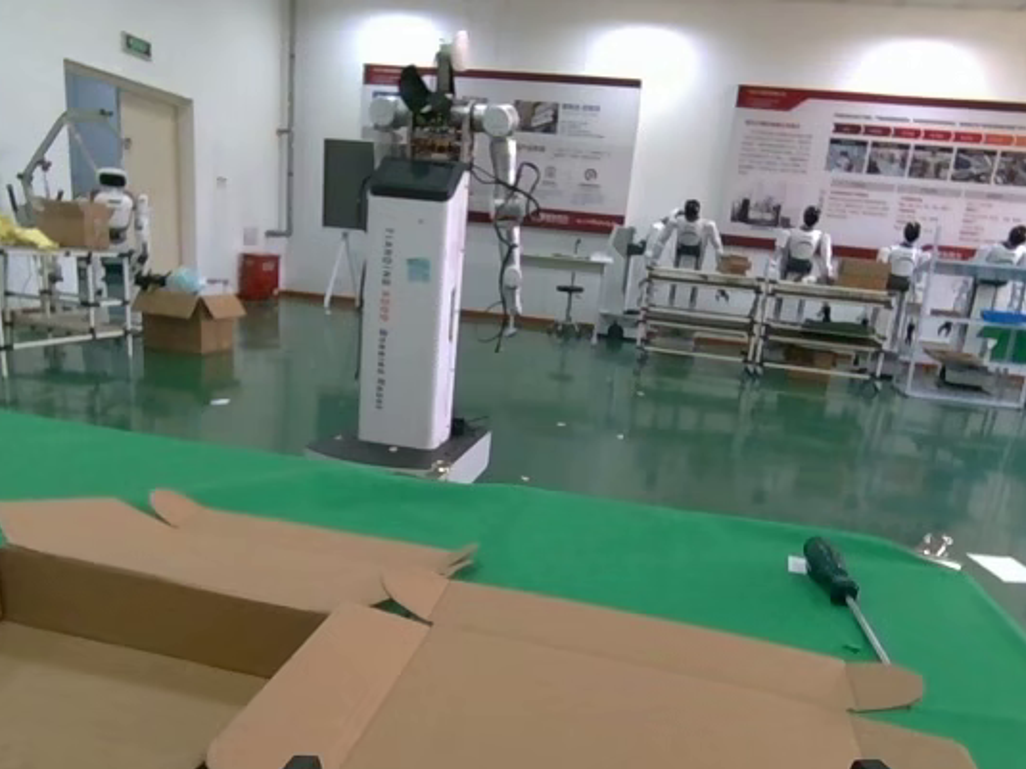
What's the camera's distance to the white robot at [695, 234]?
Somewhere near 6.206 metres.
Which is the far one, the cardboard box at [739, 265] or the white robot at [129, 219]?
Farther: the cardboard box
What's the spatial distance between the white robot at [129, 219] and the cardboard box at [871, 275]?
It comes to 5.589 metres.
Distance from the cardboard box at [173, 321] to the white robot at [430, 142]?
Close to 3.204 metres.
